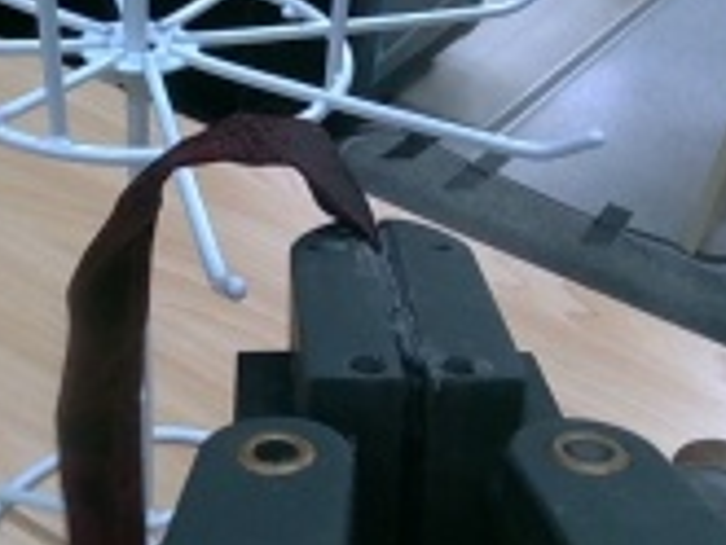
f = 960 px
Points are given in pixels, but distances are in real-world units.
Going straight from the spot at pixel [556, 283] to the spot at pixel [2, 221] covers 28.9 cm.
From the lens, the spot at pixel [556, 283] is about 49.8 cm away.
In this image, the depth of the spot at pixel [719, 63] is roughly 233.4 cm.
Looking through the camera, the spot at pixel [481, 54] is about 226.2 cm away.
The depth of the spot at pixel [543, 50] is 230.0 cm.
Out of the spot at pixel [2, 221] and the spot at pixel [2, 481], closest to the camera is the spot at pixel [2, 481].
